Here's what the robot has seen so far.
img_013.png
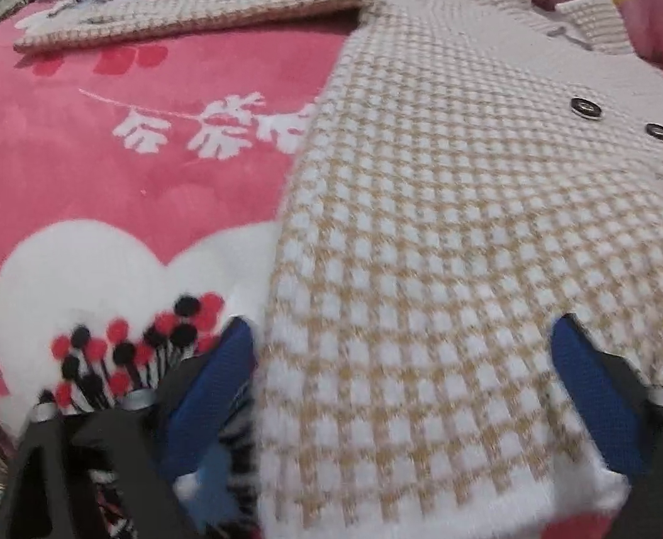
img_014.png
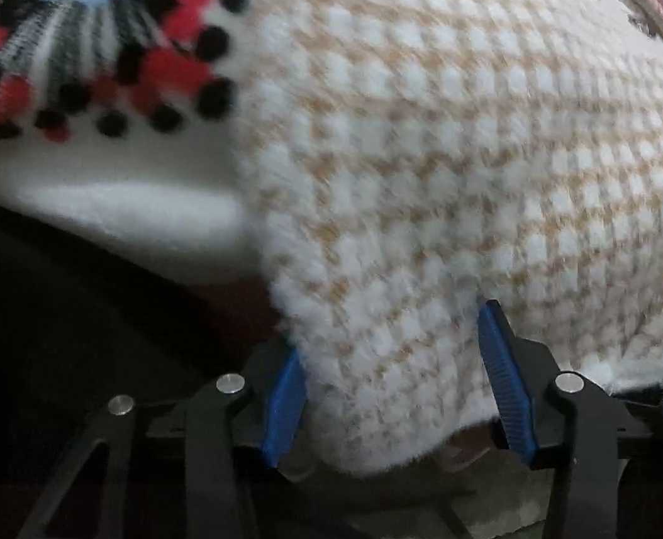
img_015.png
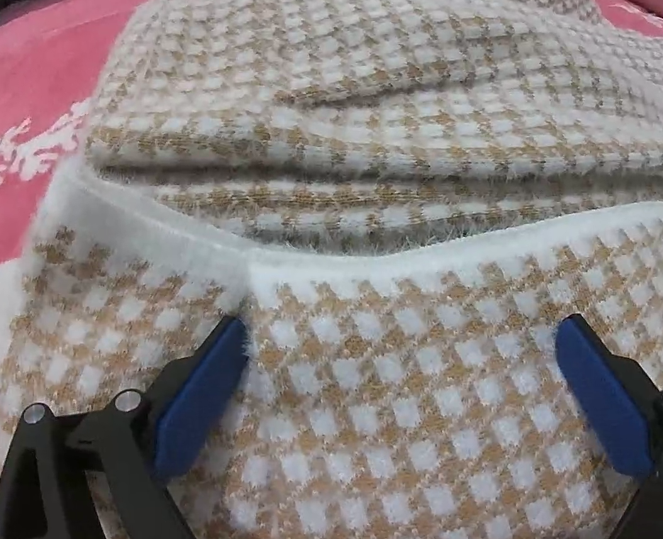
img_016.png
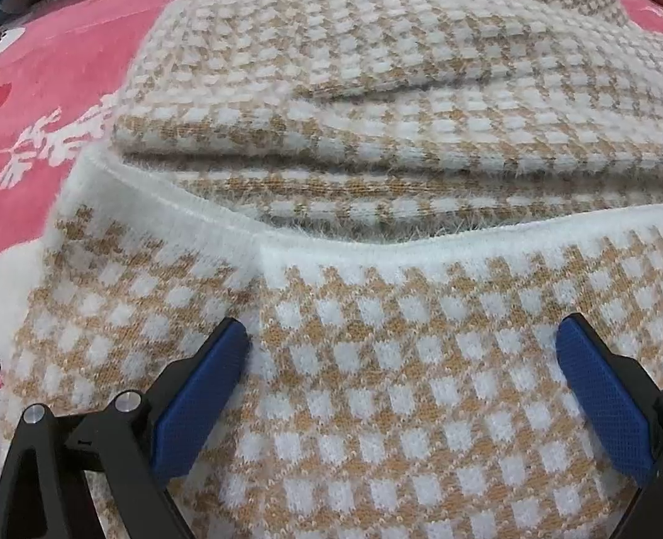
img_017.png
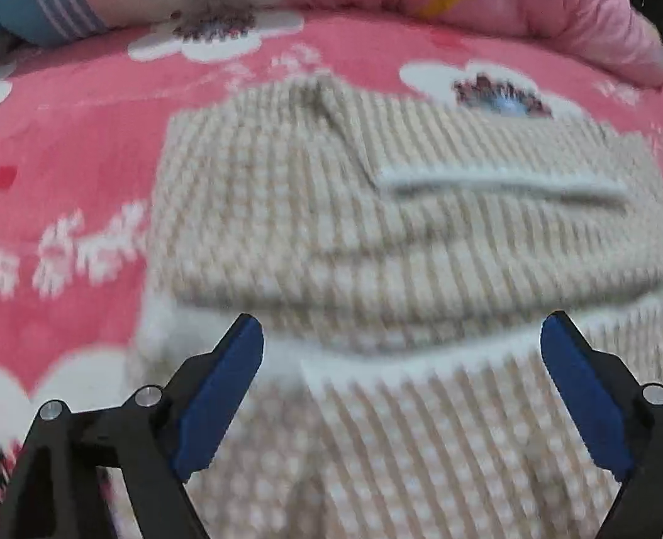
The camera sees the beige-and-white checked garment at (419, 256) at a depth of 208 millimetres.
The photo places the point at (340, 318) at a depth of 192 millimetres.
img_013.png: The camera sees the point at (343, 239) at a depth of 150 millimetres.
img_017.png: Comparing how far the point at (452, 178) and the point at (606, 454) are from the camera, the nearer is the point at (606, 454).
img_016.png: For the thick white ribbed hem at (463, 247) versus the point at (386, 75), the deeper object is the point at (386, 75).
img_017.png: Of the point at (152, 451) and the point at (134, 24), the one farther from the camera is the point at (134, 24).
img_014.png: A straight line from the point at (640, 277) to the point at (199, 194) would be 157 millimetres long.
